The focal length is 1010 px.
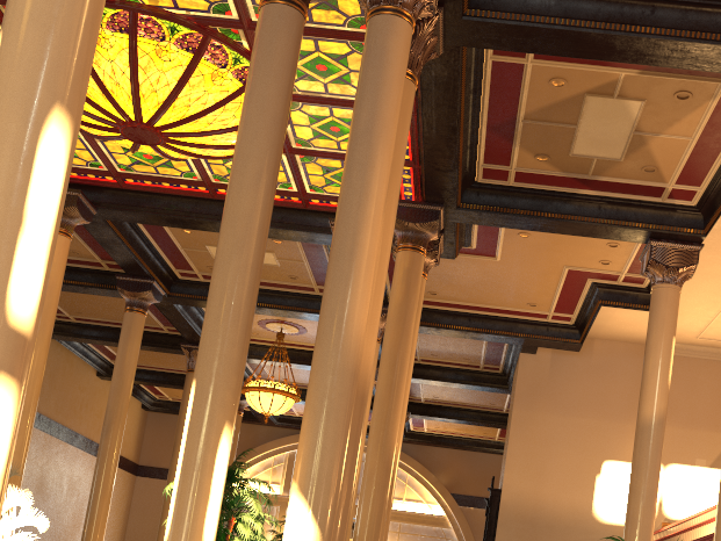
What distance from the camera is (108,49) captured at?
10268 millimetres

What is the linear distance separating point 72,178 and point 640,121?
7.64 m

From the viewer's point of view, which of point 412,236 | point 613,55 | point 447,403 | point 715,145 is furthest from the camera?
point 447,403

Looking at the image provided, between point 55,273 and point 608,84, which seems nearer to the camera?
point 608,84

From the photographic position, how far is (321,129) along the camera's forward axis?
38.8 feet

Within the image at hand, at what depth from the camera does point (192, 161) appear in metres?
13.2

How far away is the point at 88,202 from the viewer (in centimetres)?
1415

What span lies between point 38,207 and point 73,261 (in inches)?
569

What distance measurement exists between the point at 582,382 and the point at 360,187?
36.9ft

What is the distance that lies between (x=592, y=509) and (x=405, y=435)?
11555mm

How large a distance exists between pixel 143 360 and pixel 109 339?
9.21 ft

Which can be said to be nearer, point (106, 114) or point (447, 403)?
point (106, 114)

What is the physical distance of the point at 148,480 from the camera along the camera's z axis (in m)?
29.1

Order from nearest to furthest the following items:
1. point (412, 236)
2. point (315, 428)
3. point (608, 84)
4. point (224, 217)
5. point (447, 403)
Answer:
1. point (315, 428)
2. point (224, 217)
3. point (608, 84)
4. point (412, 236)
5. point (447, 403)

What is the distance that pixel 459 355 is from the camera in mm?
19990

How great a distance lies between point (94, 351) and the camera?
2421cm

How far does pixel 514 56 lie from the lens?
9.88 m

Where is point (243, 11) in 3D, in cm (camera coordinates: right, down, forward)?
(-108, -227, 983)

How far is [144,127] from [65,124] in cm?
704

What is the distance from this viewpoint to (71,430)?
24.2 m

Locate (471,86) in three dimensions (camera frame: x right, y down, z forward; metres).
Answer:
(1.07, -1.75, 10.36)

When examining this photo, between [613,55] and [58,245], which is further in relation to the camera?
[58,245]

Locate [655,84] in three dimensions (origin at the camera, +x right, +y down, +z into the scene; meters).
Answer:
(2.76, -1.72, 9.92)
